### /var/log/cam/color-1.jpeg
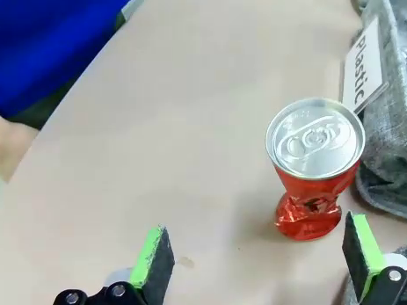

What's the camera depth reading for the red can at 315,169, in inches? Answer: 5.9 inches
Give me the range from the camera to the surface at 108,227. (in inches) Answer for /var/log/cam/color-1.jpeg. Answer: 10.0 inches
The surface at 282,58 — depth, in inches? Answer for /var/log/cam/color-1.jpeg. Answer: 14.5 inches
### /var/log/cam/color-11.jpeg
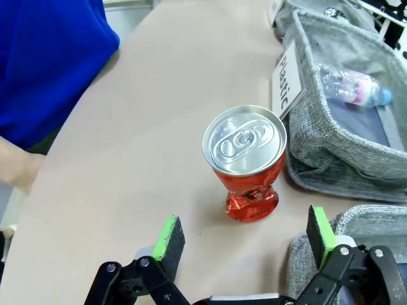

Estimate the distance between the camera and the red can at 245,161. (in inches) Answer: 5.1 inches
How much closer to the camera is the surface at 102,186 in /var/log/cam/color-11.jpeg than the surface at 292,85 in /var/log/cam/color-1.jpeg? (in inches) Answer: 3.8 inches
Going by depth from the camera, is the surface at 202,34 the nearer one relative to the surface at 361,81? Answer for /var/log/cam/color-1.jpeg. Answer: No
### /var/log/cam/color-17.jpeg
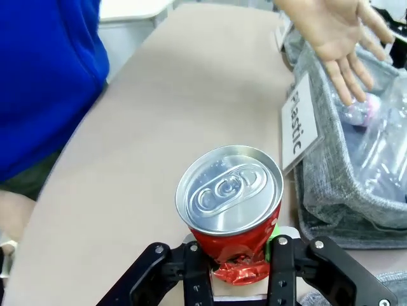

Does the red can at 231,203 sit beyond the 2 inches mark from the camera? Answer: Yes
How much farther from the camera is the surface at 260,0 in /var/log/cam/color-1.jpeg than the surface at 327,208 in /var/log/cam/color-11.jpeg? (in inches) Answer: 8.2 inches
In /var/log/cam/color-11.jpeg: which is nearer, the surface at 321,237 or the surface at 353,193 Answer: The surface at 321,237
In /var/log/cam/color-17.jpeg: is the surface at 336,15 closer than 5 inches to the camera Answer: No
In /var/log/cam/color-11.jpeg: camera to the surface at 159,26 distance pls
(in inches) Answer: 18.2 inches
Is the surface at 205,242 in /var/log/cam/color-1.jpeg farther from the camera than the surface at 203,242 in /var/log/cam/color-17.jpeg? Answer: Yes
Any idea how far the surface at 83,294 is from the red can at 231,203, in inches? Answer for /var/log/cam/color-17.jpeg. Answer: 7.7 inches
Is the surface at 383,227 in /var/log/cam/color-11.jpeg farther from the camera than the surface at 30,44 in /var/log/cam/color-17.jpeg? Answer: No
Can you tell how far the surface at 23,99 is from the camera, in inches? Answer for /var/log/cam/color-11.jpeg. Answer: 10.8 inches
